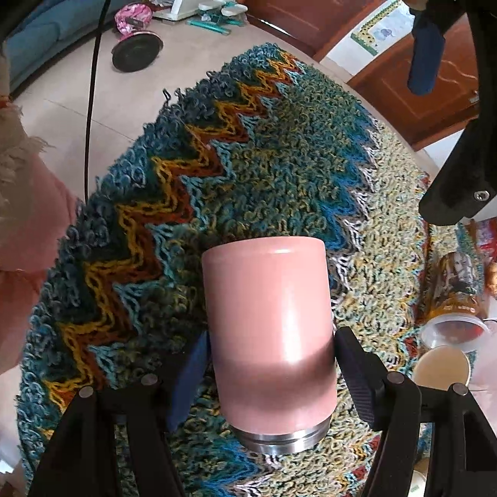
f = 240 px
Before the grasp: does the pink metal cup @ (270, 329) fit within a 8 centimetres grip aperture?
Yes.

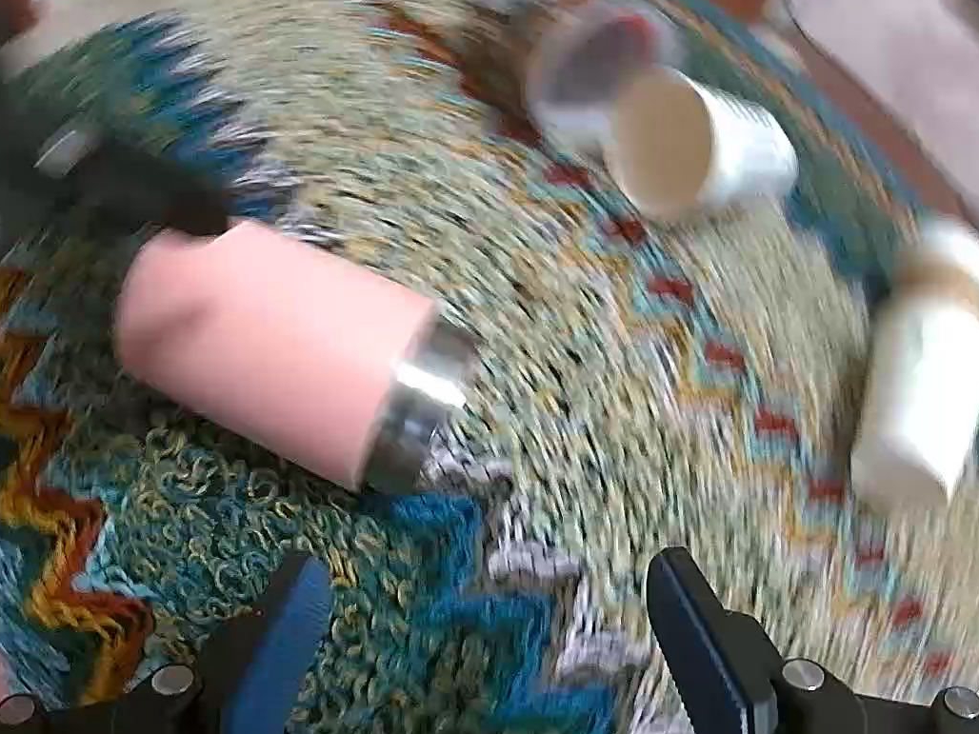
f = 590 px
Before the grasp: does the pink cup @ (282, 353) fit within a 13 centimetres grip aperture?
Yes.

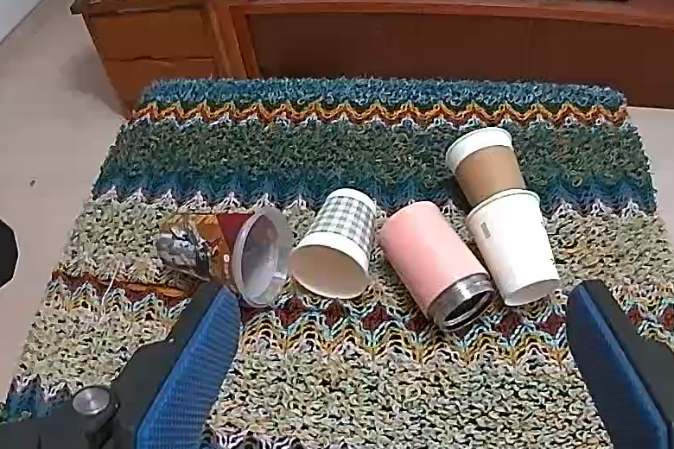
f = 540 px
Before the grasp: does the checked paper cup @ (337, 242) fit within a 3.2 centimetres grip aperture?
No.

